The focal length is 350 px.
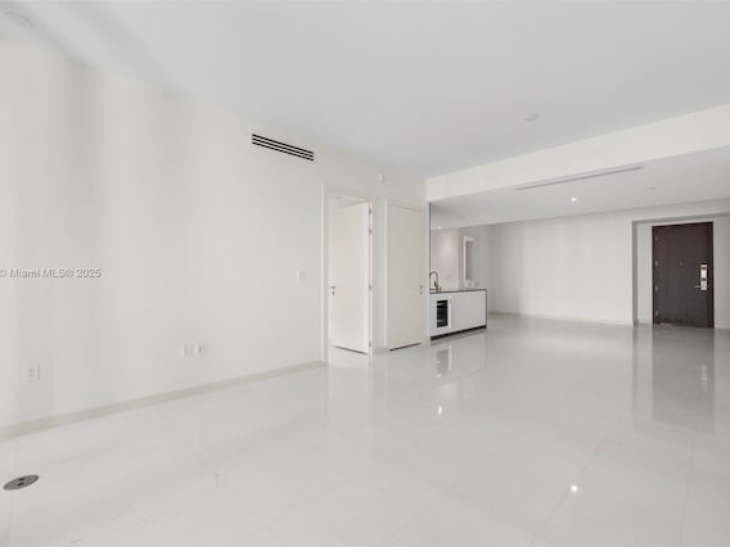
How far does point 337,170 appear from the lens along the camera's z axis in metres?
4.88

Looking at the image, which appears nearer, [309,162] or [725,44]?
[725,44]

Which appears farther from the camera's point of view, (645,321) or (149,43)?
(645,321)

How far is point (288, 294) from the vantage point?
428 centimetres

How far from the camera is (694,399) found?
355 centimetres

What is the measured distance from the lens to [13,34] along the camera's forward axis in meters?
2.45

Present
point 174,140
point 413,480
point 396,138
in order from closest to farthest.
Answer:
point 413,480, point 174,140, point 396,138

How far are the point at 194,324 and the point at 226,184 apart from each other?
1505 mm

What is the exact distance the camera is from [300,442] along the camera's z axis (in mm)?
2535

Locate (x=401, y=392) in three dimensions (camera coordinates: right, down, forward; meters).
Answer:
(0.37, 1.23, 3.68)

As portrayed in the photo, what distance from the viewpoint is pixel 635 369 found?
4.67 metres

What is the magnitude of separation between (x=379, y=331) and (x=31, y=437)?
405 centimetres

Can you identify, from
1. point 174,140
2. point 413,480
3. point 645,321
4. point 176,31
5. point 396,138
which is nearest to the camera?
point 413,480

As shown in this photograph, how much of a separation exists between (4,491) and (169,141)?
2.88 m

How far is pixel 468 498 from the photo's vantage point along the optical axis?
193 centimetres

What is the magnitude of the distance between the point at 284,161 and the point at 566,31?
9.63ft

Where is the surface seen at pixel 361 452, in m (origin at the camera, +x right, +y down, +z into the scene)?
(-0.03, 1.22, 2.41)

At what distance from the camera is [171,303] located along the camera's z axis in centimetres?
331

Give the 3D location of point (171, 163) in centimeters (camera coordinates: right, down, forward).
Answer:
(-188, -106, 332)

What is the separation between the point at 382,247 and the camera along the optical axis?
5.58 m

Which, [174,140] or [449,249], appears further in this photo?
[449,249]

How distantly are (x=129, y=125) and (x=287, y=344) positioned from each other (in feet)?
9.07

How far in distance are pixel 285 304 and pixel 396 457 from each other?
2378mm
